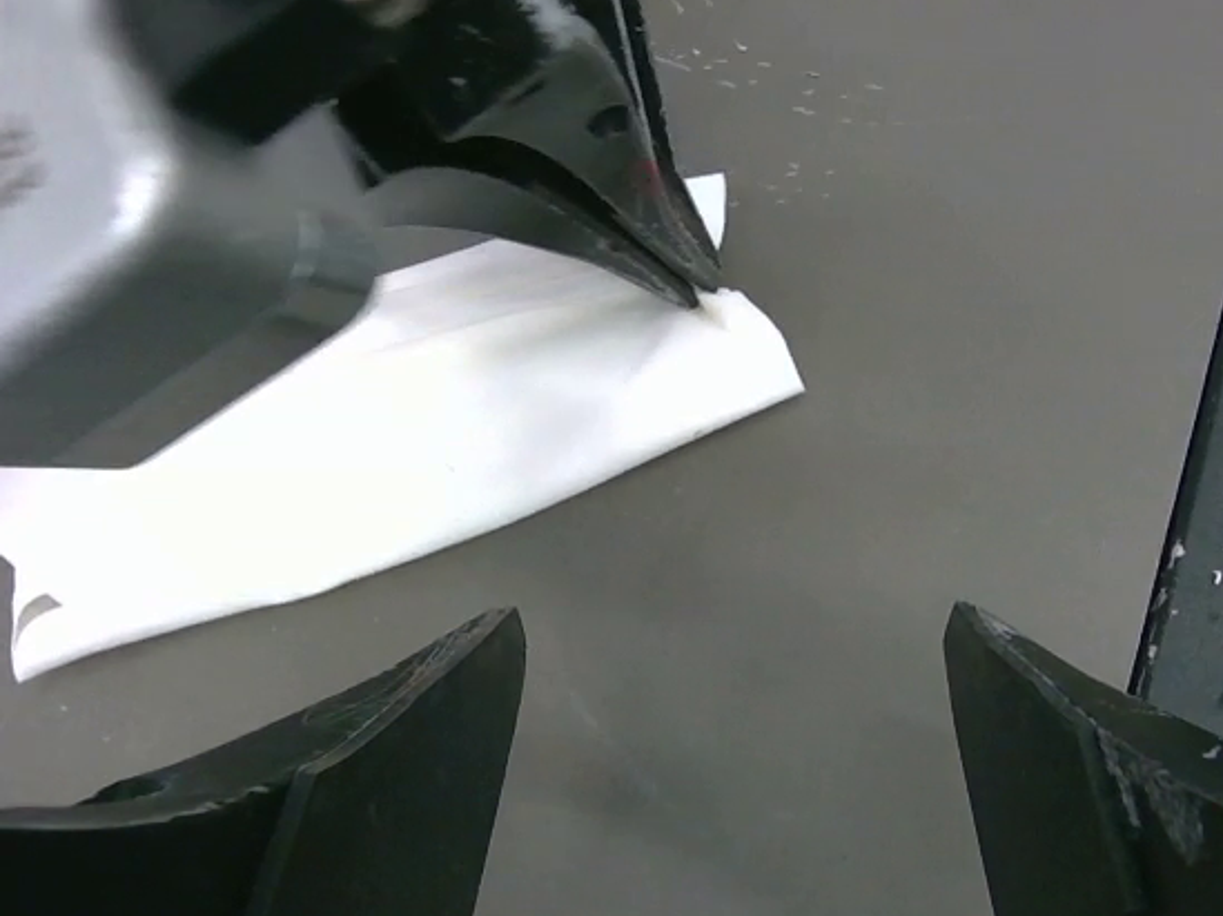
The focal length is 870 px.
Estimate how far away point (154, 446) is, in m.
0.084
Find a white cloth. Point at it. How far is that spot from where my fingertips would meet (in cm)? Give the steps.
Where the fingertips would meet: pixel (729, 631), depth ≈ 14.9 cm
White cloth: pixel (506, 377), depth ≈ 23.0 cm
Ahead = object depth − fingertip depth = 23.0 − 14.9 = 8.1 cm
Right of the fingertips ≈ -5.9 cm
Down from the fingertips ≈ -5.6 cm
Distance = √(ahead² + right² + down²) = √(8.1² + (-5.9)² + (-5.6)²) = 11.5 cm
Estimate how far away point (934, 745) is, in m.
0.180
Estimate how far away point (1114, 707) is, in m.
0.097
